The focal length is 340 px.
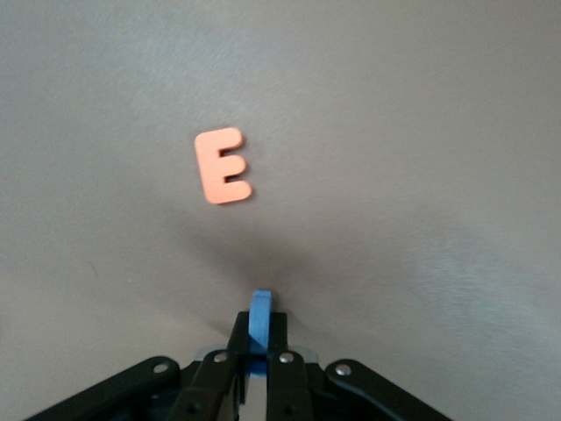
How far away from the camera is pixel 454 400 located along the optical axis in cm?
16.7

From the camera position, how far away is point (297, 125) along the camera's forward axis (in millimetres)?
152

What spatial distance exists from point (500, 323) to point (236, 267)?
129mm

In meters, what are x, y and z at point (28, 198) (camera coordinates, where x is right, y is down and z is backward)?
(-0.121, -0.007, -0.160)

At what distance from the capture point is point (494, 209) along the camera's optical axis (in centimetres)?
15.5

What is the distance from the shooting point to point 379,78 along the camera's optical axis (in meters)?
0.149

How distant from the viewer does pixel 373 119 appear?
0.496ft

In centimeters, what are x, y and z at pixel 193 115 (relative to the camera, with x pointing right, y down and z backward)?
(-4.1, -4.5, -15.3)

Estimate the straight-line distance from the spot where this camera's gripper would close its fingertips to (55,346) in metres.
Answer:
0.104

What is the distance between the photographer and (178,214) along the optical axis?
15.9cm

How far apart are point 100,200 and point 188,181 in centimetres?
4.3

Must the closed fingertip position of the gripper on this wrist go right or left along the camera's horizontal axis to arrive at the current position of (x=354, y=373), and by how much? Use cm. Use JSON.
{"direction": "right", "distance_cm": 3.3}

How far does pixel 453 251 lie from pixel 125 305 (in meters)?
0.159

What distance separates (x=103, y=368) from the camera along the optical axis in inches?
6.68

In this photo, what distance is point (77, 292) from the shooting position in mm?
165

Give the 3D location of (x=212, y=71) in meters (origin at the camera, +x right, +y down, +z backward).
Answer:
(-0.031, -0.063, -0.150)

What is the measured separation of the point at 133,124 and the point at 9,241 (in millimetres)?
84

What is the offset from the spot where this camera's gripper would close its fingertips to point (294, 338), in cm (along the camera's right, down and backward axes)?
(1.6, -0.2, -0.1)

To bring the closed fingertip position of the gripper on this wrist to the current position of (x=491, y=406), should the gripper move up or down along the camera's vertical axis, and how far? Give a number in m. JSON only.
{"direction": "down", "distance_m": 0.033}

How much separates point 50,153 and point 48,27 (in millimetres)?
55

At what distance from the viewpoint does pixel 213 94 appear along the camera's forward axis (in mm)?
152

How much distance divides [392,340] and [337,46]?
0.139m
